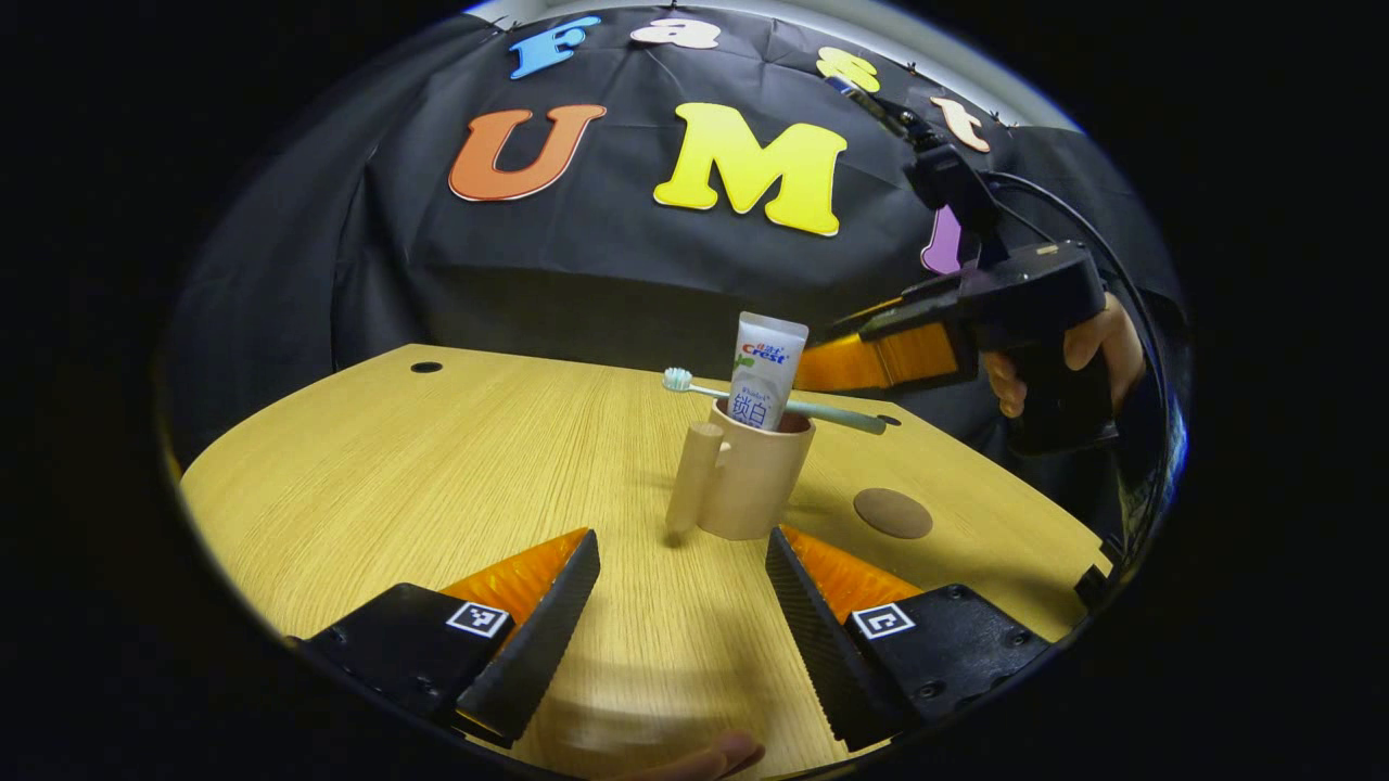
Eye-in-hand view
Prompt: What's the minimum gripper opening that fits around the toothpaste tube in inches? Leave out the unit.
Response: 1.3

